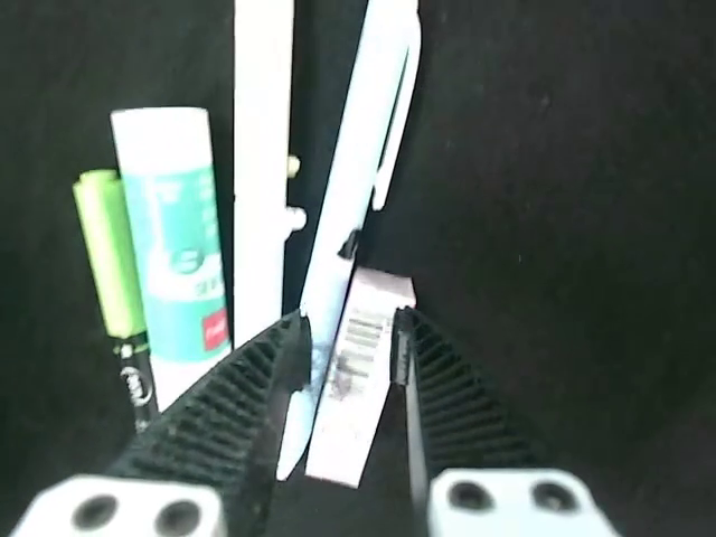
Euclidean distance point (x=219, y=293) to the green marker located at (x=106, y=246): 1 inch.
point (x=219, y=293) z distance from camera: 5 inches.
the green marker located at (x=106, y=246) distance from lens: 5 inches.
depth of the white pen located at (x=364, y=145): 5 inches.
straight-line distance the white pen located at (x=364, y=145) to the glue stick located at (x=179, y=246): 2 inches.
camera depth of point (x=490, y=24): 5 inches.
point (x=303, y=263) distance from lens: 5 inches.
